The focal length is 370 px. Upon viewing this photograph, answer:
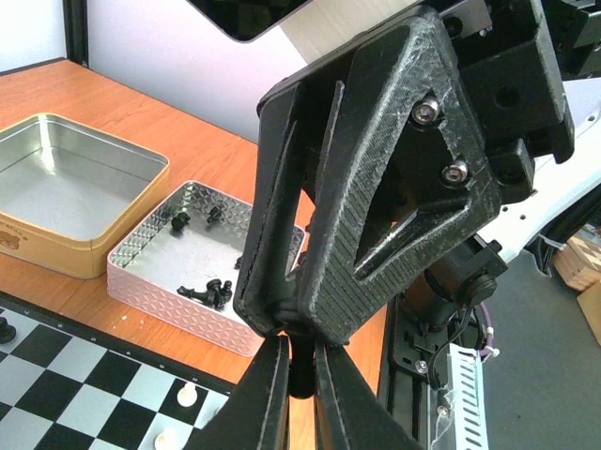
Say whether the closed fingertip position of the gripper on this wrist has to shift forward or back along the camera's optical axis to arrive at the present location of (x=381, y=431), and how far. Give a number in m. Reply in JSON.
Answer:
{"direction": "back", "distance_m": 0.041}

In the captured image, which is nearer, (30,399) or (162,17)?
(30,399)

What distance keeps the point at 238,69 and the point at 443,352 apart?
0.596m

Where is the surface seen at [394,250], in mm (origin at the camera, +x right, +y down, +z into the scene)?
(26, 7, 99)

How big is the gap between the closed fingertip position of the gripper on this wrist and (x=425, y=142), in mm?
68

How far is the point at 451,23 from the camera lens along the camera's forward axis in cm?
10.1

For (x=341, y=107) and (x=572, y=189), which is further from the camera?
(x=572, y=189)

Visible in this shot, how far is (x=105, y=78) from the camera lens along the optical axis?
0.701 meters

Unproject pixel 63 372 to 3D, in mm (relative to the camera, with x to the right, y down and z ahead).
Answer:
(-190, 119, 294)

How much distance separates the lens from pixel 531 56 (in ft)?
0.314

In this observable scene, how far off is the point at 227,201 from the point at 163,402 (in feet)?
0.842

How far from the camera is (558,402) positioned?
457mm

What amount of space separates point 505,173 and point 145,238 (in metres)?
0.396

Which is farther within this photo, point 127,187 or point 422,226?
point 127,187

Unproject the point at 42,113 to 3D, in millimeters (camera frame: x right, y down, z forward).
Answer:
(-326, -144, 465)

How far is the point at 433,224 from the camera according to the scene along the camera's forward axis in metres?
0.105

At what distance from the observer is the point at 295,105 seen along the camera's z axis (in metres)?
0.114

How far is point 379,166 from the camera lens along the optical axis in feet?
0.288

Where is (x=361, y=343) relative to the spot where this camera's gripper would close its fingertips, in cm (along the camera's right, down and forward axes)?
(7.3, 10.4, 33.6)

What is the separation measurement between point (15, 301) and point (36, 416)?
0.363 feet

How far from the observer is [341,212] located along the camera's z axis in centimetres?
8.3

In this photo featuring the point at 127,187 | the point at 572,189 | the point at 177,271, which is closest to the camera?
the point at 572,189

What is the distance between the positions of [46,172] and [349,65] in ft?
1.641

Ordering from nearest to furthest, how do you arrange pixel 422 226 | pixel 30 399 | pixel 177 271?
pixel 422 226, pixel 30 399, pixel 177 271

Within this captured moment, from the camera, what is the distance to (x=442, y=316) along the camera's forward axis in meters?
0.444

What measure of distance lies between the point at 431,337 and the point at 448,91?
16.56 inches

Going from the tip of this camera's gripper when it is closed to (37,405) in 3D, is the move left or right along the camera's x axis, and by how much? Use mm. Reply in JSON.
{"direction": "left", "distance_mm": 196}
